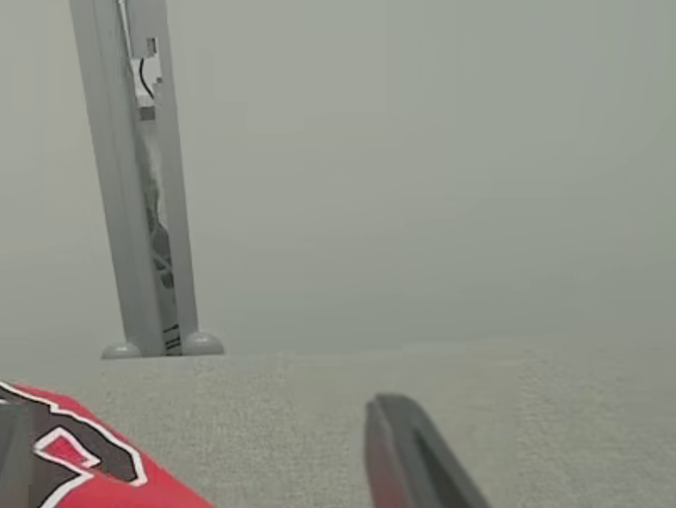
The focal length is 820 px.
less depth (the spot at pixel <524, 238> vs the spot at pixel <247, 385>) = The spot at pixel <247, 385>
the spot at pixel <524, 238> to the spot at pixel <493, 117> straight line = 10.7 centimetres
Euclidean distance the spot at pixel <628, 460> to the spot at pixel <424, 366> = 11.3 centimetres
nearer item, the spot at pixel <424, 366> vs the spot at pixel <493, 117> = The spot at pixel <424, 366>
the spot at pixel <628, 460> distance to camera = 34.1 centimetres
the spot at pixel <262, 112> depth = 68.9 centimetres
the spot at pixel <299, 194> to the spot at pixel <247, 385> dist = 32.7 centimetres
